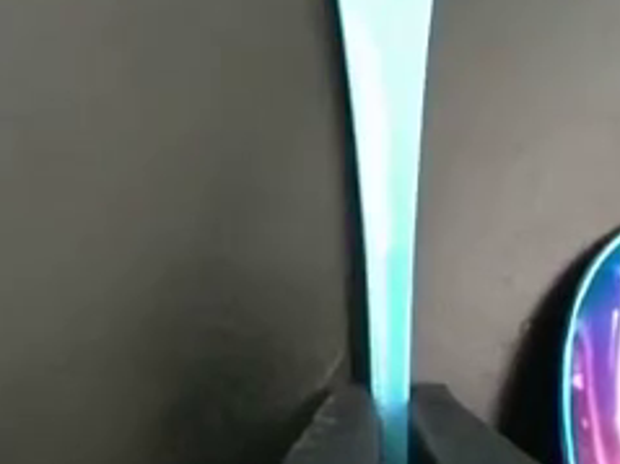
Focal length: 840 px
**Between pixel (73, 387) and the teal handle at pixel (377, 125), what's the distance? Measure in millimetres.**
About 49 millimetres apart.

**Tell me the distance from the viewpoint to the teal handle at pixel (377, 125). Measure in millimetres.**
About 107 millimetres.

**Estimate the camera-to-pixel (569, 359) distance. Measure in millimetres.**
99 millimetres from the camera.

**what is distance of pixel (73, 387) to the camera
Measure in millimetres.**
Estimated at 101 millimetres.

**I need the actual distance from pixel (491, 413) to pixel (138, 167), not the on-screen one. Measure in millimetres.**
Around 54 millimetres, point to point.

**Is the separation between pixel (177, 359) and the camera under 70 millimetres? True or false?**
false

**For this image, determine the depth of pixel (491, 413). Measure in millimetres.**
105 millimetres or so.

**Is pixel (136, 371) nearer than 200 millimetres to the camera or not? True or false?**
true

